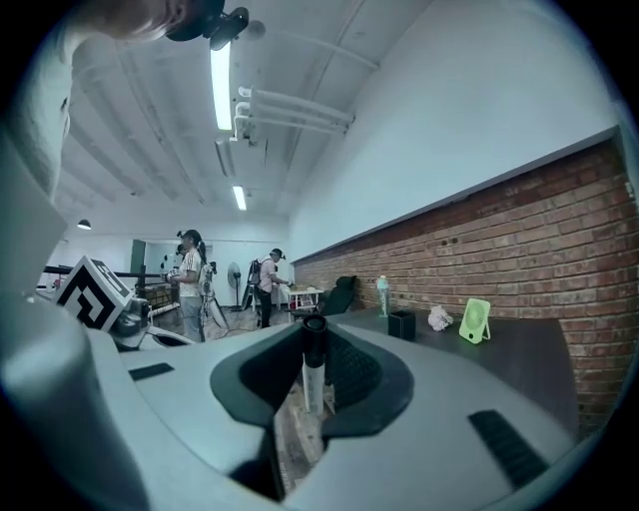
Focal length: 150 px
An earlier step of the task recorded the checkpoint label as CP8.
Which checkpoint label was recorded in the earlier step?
Checkpoint label CP8.
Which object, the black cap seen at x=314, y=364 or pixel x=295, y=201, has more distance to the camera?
pixel x=295, y=201
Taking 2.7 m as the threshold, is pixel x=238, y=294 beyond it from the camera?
yes
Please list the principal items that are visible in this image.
Visible are a gripper, a cube with a black-and-white marker, two people, a dark table, a bottle, a black container, a crumpled pale item, a green object, a black chair and a standing fan.
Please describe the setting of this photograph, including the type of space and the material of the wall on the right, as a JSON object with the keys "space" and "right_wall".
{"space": "indoor room", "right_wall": "red brick below a white upper section"}
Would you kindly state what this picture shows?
A wide-angle view past a gripper shows an indoor room with two people standing in the background and a dark table bearing a few small objects on the right.
